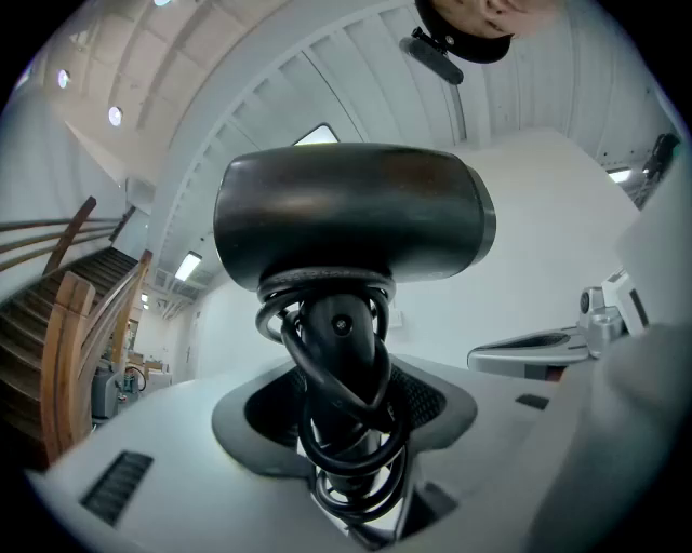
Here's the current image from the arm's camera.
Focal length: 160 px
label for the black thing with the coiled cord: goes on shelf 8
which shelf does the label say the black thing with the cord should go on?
shelf 8

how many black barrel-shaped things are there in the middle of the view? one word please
one

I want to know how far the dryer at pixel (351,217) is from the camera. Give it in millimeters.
69

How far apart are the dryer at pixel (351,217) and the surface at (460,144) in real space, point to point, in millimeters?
1831

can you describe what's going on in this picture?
it's a fisheye view of a bright indoor space with pale walls and a high ceiling. a dark rounded object with a cord wound around its handle fills the middle, with stairs off to the left and some grey and white equipment to the right. part of a person's face and something dark show at the top edge.

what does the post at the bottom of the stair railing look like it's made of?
it looks like it's made of wood.

